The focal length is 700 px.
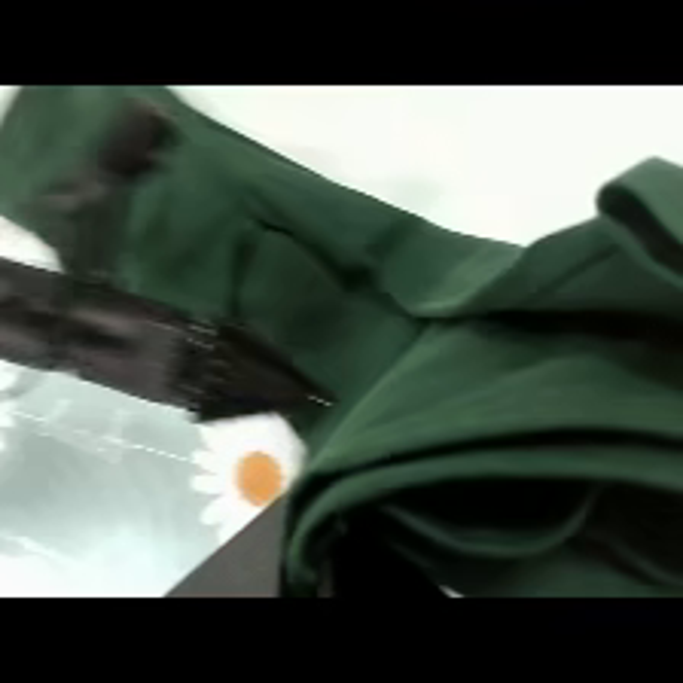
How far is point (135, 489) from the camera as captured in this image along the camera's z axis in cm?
54.9

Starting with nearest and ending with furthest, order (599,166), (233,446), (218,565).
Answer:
(218,565) < (599,166) < (233,446)

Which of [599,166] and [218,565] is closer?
[218,565]

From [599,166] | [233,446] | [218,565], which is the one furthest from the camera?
[233,446]

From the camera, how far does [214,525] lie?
1.694ft

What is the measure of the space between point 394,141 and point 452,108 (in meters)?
0.04

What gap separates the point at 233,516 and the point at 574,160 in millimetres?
322

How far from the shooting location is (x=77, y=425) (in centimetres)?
57.4

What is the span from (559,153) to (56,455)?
0.44 m

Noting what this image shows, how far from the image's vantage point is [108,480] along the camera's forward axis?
1.842 ft

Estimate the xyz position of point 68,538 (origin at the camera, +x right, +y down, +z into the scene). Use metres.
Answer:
(-0.189, 0.131, 0.582)

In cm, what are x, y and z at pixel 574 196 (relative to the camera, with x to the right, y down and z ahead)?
(15.6, -10.3, 39.1)

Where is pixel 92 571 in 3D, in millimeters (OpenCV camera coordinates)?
(-166, 157, 572)

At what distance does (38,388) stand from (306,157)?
30.2cm

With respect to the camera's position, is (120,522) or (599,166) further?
(120,522)

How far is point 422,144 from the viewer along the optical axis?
43.0 cm

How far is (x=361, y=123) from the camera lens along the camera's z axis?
447 mm

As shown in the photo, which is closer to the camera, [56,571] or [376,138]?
[376,138]

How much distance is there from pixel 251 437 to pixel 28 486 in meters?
0.23

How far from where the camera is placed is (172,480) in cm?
53.3

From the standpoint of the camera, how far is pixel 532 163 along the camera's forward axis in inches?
15.79

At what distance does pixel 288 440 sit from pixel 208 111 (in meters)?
0.24

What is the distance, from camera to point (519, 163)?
1.326 ft
